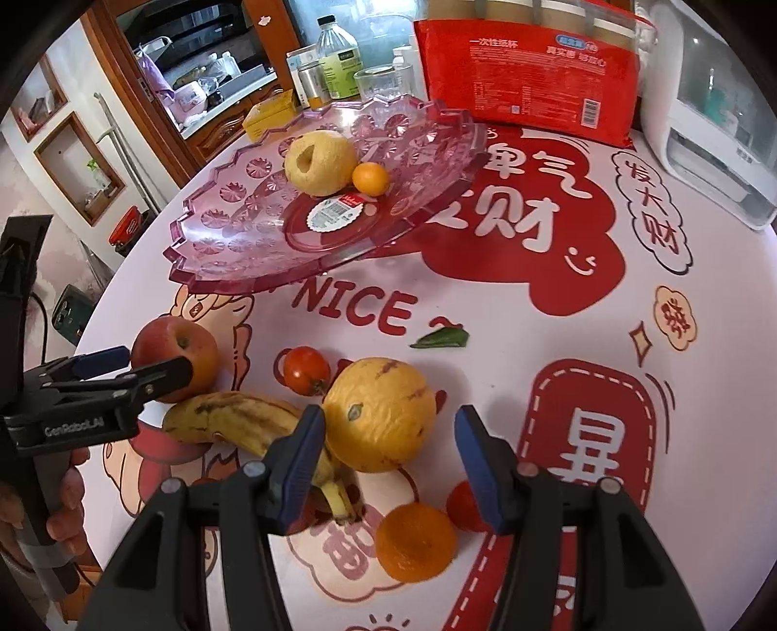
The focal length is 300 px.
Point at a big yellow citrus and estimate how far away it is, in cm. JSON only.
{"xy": [381, 412], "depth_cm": 11.3}
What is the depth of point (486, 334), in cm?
17.5
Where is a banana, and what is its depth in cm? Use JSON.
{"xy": [233, 420], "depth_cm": 14.4}
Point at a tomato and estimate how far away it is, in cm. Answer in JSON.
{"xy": [306, 369], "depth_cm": 16.4}
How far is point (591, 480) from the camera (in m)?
0.121
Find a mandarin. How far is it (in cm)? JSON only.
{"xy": [415, 541], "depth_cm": 10.1}
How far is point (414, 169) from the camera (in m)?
0.243
